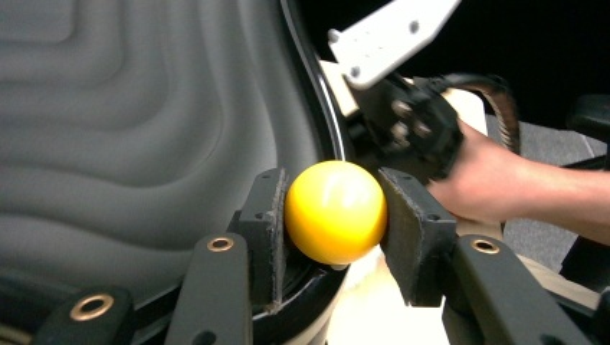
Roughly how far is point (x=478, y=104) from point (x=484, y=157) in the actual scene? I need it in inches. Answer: It comes to 10.0 inches.
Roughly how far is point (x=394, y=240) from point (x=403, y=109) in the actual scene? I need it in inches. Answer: It comes to 3.5 inches.
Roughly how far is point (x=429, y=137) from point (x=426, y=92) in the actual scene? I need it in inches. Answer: It comes to 1.0 inches.
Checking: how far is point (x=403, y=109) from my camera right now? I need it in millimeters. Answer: 154 millimeters from the camera.
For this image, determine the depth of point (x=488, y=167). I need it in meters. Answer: About 0.205 meters.
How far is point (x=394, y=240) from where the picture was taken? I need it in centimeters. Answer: Around 8.5 centimeters.
